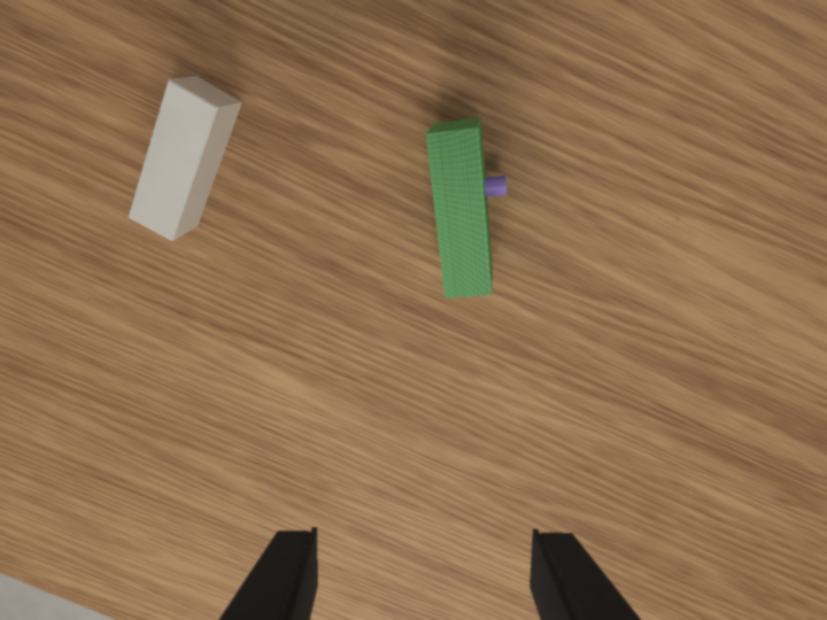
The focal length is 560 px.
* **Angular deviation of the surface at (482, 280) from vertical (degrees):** 90
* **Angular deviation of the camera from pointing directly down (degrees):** 26
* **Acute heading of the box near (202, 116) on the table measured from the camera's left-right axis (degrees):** 62
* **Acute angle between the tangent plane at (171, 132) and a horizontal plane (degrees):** 0
